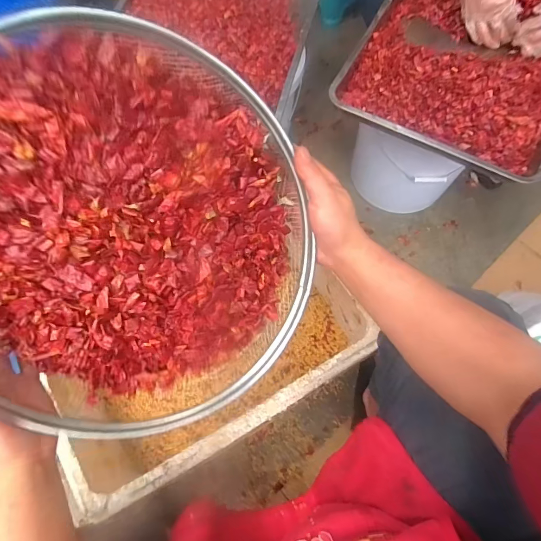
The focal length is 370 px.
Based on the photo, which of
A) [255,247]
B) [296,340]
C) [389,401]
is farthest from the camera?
[296,340]

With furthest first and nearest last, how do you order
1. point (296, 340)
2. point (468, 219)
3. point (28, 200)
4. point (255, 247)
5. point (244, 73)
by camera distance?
point (468, 219)
point (296, 340)
point (244, 73)
point (255, 247)
point (28, 200)

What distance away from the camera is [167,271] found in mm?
380

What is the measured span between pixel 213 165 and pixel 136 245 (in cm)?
11.1

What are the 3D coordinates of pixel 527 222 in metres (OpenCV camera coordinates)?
(0.708, -0.128, 1.023)

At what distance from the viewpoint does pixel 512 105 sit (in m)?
0.64

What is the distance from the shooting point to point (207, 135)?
0.36 meters

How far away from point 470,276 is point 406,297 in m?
0.75

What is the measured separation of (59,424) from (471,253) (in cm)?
104.6

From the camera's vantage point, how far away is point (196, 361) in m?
0.44

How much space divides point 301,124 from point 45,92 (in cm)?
98.3

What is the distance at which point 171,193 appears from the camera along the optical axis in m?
0.36

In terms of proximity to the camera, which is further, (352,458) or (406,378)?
(352,458)

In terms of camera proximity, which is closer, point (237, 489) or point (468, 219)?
point (237, 489)

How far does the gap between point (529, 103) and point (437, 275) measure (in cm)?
47.8

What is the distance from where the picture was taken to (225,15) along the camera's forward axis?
0.69 m

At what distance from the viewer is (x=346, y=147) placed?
46.23 inches

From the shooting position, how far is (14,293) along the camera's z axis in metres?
0.35

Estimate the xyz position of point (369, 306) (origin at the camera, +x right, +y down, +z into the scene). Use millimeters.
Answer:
(106, 40, 392)

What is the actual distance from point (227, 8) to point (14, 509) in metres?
0.81

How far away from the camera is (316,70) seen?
122.7cm

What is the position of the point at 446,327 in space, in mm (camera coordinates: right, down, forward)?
(169, 56, 351)

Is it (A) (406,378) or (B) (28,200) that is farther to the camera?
(A) (406,378)
